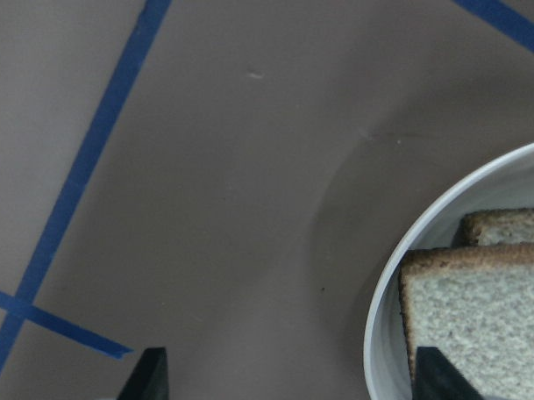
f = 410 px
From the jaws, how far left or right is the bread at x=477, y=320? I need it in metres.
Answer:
right by 0.085 metres
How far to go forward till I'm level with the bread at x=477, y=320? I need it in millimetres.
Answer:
20 millimetres
